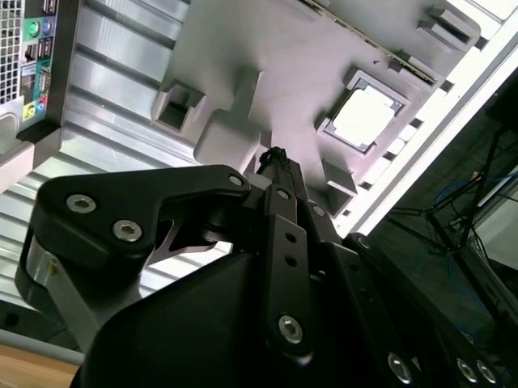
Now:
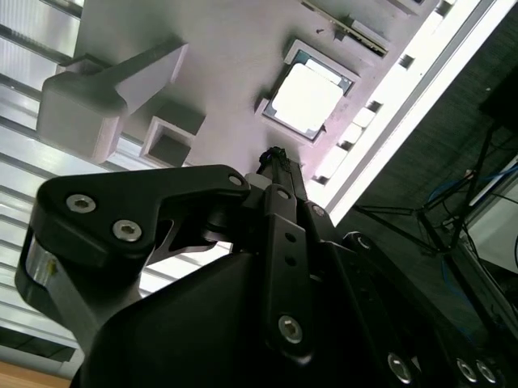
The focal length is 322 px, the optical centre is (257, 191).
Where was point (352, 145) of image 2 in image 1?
[395, 155]
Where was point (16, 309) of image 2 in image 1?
hidden
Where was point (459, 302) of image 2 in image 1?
[464, 300]
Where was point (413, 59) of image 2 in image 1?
[453, 84]
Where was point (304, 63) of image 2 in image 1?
[363, 89]
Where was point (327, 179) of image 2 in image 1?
[371, 185]
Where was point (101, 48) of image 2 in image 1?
[187, 74]
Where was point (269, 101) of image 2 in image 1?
[330, 120]
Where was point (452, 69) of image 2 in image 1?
[486, 93]
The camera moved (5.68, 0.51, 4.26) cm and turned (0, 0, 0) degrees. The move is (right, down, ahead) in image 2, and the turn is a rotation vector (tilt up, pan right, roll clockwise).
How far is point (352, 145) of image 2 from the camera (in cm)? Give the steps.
Match in image 1: (395, 155)
Lens distortion: small
Corrected for the turn = (395, 155) rotated by (0, 0, 0) degrees = (395, 155)
Parallax in x = 395 - 352 = 43 px
Pixels from centre = 395 - 257 = 138 px
Depth = (focal length * move right - pixels from centre * move ahead) / parallax = (322 * 5.68 - 138 * 4.26) / 43 = (1828.96 - 587.88) / 43 = 1241.08 / 43 = 28.9 cm
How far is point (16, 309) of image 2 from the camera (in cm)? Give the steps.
Match in image 1: hidden, so can't triangulate
Depth ≈ 42.6 cm
